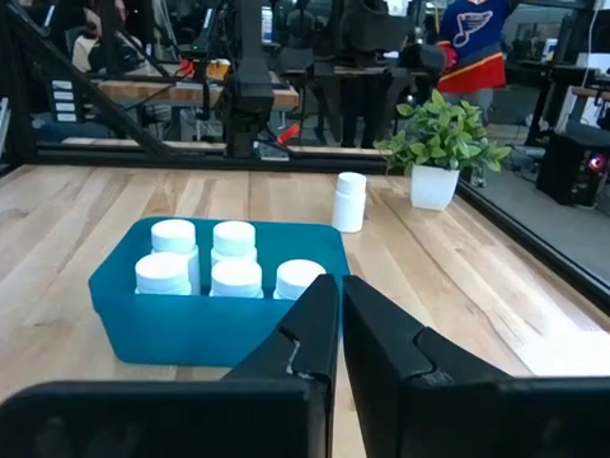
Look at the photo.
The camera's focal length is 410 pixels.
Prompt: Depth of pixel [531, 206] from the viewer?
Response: approximately 287.6 centimeters

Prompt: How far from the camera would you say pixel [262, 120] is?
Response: approximately 71.9 centimeters

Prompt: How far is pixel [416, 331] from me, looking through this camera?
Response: approximately 7.4 centimeters

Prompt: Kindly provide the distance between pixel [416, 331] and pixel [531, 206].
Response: approximately 321.6 centimeters

